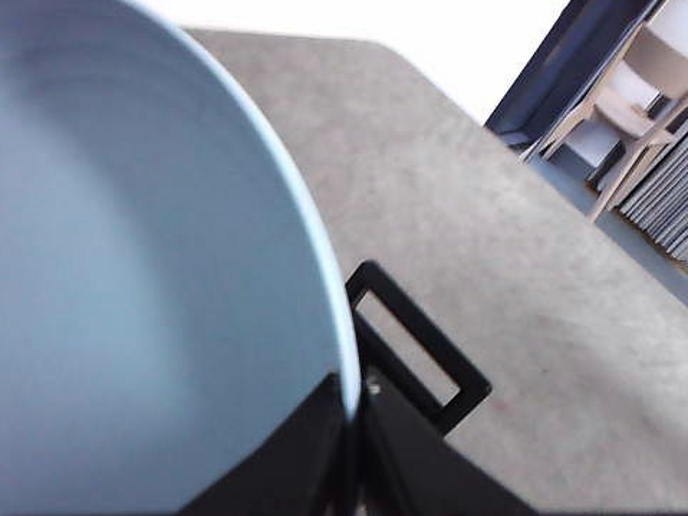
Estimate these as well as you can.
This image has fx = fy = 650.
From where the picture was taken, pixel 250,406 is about 15.4 cm away.
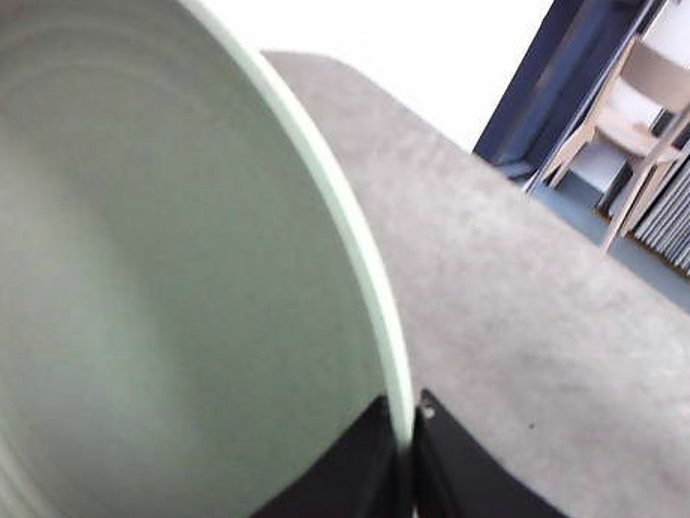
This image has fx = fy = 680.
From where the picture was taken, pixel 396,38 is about 105.9 cm away.
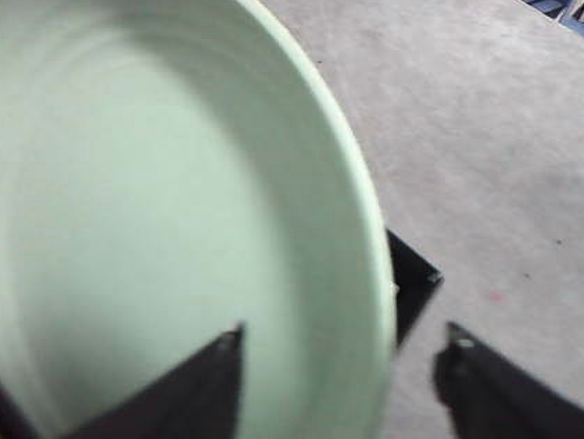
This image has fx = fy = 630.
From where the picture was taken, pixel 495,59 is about 62.7 cm away.
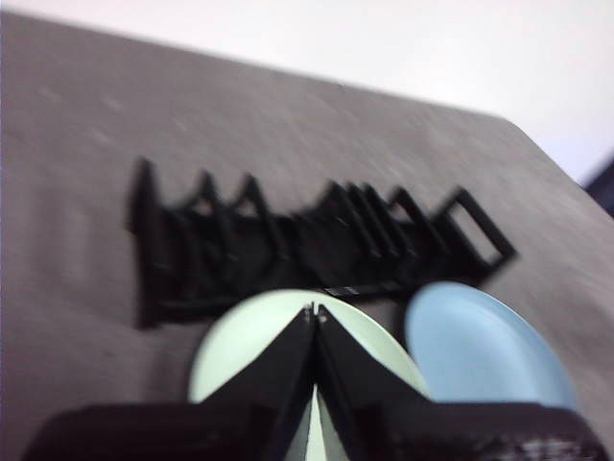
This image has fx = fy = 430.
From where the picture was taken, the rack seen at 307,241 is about 46.7 cm away.
